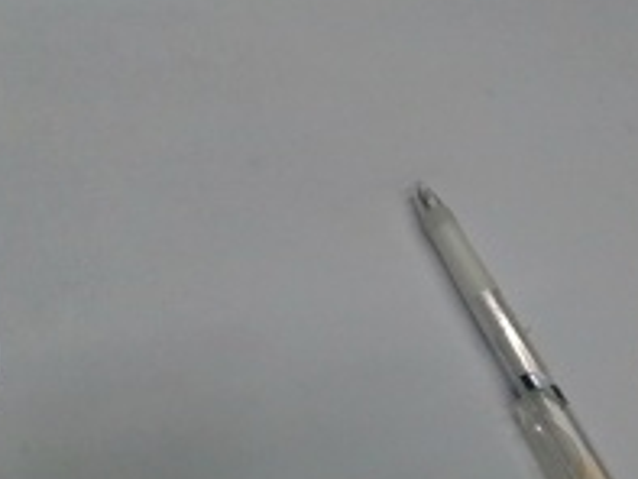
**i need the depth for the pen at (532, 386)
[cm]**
The camera is 22 centimetres from the pen at (532, 386).

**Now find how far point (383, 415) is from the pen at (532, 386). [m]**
About 0.05 metres apart.

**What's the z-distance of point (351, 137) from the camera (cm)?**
The depth is 29 centimetres.

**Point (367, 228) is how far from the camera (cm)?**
About 26 centimetres from the camera.

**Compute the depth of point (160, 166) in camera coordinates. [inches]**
10 inches from the camera.

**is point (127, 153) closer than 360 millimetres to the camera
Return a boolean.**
True

